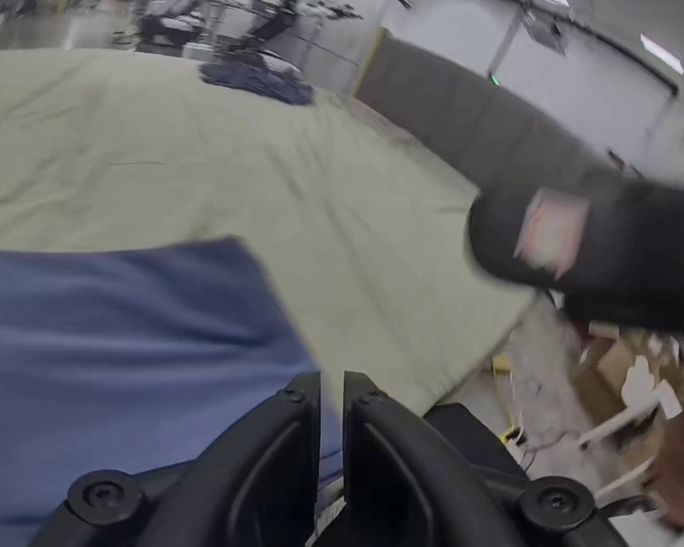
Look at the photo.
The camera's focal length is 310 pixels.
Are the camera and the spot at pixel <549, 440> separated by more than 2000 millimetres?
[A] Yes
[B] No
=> [B] No
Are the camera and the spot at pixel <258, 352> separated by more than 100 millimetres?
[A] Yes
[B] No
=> [A] Yes
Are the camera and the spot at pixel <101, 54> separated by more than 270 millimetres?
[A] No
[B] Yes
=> [B] Yes
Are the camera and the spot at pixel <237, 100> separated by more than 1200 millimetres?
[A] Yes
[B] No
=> [B] No
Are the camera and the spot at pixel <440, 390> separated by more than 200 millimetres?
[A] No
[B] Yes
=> [B] Yes
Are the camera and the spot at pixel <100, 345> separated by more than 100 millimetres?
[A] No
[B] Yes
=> [B] Yes
